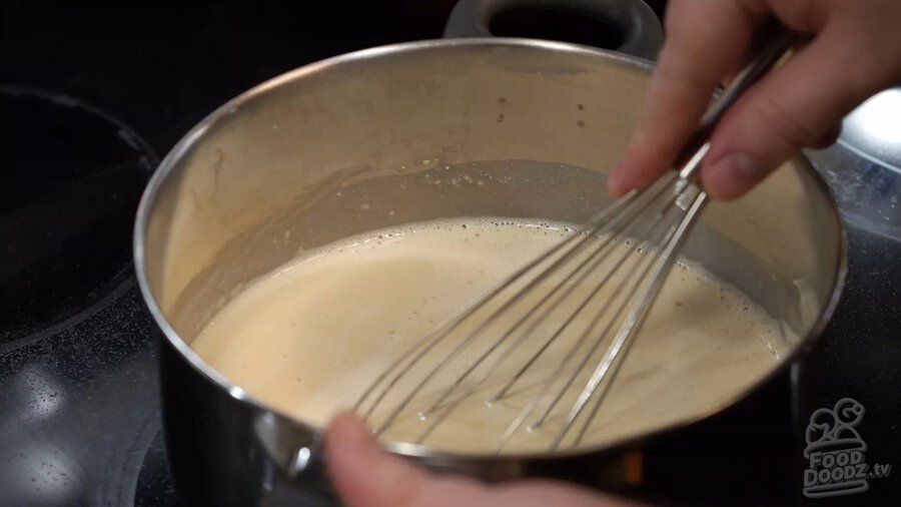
Along the camera's viewing axis, pixel x=539, y=436 is 52 centimetres out.
Along the camera's viewing axis, the whisk handle at pixel x=736, y=90 is 48 centimetres out.
Along the camera's viewing axis, the metal whisk is 60 centimetres out.
Along the camera's viewing axis, pixel x=476, y=164 is 62 centimetres out.
